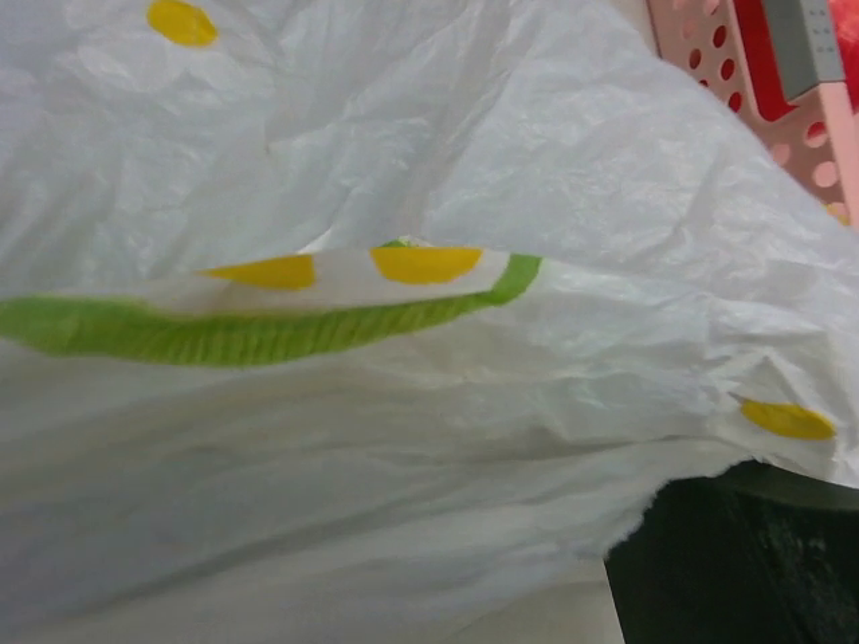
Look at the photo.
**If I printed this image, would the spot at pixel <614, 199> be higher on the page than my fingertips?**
Yep

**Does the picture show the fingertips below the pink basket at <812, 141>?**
Yep

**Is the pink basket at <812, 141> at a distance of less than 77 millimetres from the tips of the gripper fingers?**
Nope

